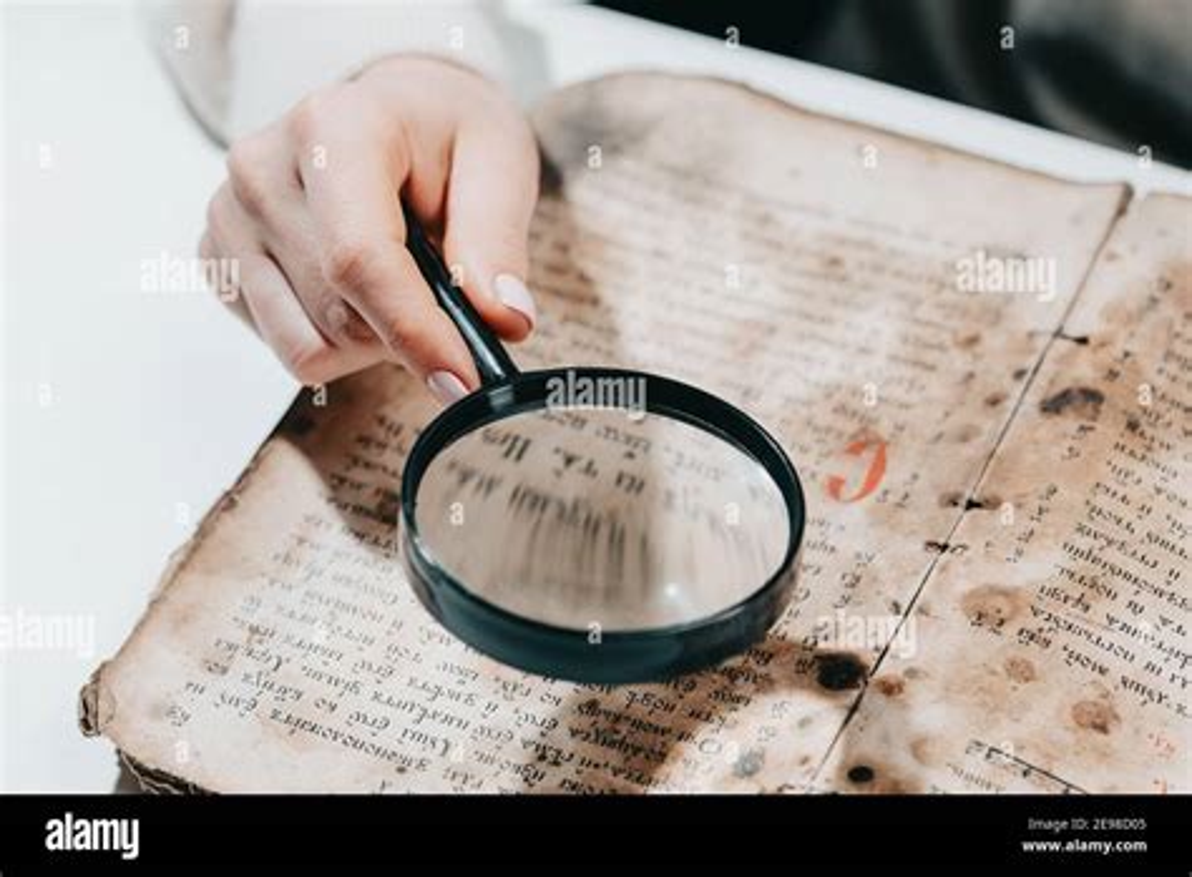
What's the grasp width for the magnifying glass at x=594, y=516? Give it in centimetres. 8.9 centimetres
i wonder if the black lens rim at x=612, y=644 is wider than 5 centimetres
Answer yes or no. yes
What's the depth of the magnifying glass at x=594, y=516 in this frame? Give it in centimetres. 55.2 centimetres
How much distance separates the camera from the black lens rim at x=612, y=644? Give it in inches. 19.6 inches
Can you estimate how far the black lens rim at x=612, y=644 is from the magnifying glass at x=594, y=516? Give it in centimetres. 5.9 centimetres
